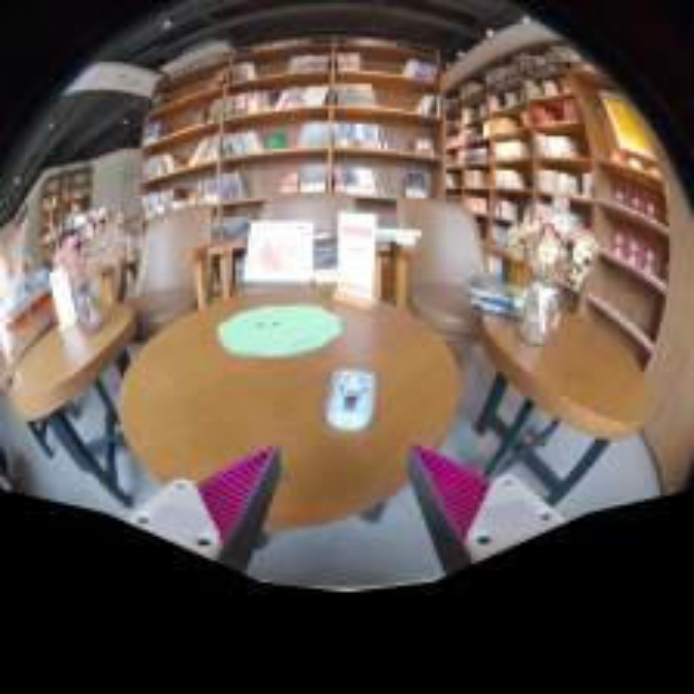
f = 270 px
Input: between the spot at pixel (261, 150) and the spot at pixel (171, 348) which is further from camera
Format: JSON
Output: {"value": "spot at pixel (261, 150)"}
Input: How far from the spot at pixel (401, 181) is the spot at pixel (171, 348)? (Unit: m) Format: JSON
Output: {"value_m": 2.29}
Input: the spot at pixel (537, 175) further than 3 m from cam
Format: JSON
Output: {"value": false}
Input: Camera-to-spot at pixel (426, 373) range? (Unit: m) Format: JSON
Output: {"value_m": 0.41}
